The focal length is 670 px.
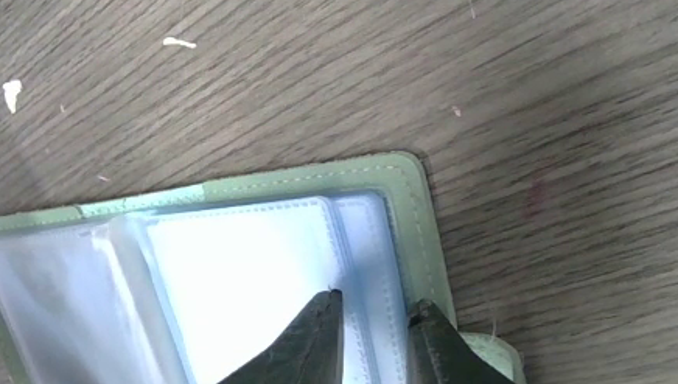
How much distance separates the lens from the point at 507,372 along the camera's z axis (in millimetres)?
140

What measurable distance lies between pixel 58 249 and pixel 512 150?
132 mm

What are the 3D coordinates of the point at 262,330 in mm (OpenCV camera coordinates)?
(-19, 35, 170)

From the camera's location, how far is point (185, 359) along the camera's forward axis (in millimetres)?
186

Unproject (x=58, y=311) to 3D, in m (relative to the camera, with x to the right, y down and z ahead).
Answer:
(-0.083, 0.036, 0.203)

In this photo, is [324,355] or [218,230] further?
[218,230]

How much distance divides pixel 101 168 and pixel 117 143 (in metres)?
0.011

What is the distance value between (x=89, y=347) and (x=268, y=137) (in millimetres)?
92

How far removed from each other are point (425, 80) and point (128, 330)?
11.1 cm

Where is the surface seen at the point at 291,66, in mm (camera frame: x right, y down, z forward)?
(-10, -27, 150)

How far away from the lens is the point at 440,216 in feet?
0.466

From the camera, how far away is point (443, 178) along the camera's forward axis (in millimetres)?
139

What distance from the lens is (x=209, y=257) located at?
0.171 meters

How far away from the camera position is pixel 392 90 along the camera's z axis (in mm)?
140

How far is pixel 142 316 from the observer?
18.5 centimetres

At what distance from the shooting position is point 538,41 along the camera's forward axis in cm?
12.3

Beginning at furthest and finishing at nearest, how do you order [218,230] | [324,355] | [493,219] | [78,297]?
[78,297] > [218,230] > [493,219] > [324,355]

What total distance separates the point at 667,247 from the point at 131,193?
0.134m

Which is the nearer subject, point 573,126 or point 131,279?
point 573,126

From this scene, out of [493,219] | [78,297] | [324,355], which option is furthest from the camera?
[78,297]

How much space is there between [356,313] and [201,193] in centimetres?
5.1

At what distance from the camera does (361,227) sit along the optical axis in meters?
0.148

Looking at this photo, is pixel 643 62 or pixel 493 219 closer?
pixel 643 62
